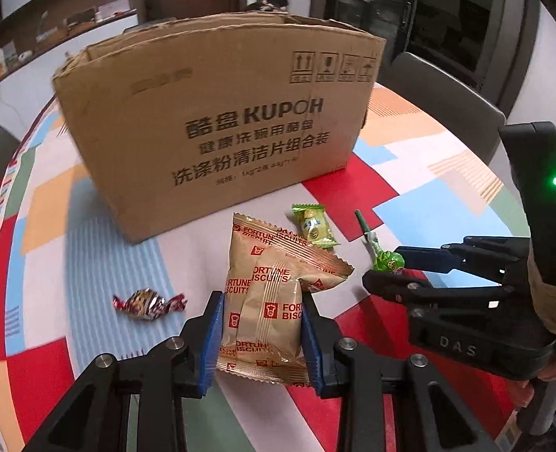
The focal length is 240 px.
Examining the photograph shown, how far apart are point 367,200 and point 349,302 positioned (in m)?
0.112

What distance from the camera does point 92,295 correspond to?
0.150m

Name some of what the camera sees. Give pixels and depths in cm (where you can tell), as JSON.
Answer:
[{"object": "cardboard box", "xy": [220, 126], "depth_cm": 14.3}, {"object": "patchwork tablecloth", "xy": [46, 253]}, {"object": "small green sachet", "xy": [313, 225], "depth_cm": 19.4}, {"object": "red foil-wrapped candy", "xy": [149, 304], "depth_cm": 13.9}]

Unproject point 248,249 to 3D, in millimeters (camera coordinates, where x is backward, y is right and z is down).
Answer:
(-120, -15, 12)

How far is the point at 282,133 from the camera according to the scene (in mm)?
174

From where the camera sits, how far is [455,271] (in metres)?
0.192

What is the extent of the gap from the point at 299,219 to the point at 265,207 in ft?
0.111

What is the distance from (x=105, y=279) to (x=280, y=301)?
0.153 metres

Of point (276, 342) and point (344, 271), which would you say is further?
point (344, 271)

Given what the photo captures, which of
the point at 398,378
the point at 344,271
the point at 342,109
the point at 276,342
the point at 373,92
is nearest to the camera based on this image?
the point at 398,378

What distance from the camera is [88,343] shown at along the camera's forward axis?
0.412ft

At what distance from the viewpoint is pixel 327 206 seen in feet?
0.739

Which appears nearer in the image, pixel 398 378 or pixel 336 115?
pixel 398 378

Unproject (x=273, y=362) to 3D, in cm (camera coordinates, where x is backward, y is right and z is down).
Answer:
(-10.0, -0.1, 6.3)

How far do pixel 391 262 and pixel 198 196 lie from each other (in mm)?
156

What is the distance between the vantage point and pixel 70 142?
0.280m

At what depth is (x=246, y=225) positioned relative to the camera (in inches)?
5.00

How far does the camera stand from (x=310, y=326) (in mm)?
92
